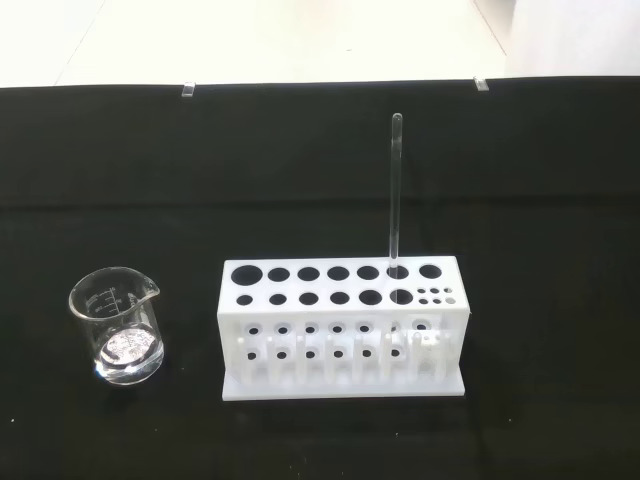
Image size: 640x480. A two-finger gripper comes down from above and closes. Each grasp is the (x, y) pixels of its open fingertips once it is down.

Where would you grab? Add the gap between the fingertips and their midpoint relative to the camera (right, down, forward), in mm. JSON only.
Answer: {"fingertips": [[69, 329], [167, 295]], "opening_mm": 90, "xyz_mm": [-190, 67, 573]}

